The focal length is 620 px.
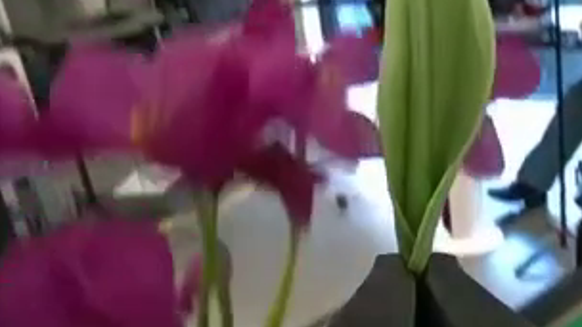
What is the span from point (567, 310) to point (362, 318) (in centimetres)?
48.5

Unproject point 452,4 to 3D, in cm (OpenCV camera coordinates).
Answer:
(2.6, -2.6, 9.9)

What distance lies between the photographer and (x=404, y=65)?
0.334ft

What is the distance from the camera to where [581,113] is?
2.601 meters

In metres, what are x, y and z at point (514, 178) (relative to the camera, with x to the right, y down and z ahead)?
(1.094, 0.074, 2.940)

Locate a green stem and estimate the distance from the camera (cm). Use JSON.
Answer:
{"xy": [435, 16], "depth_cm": 10.0}

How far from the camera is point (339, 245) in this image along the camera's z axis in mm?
2871

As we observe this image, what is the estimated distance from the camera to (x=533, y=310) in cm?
49.3

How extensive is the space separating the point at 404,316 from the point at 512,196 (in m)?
3.068

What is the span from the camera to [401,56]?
102 mm

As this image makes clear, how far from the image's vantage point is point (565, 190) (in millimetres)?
2800

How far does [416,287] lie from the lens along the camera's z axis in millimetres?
88

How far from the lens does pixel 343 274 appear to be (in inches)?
102.00
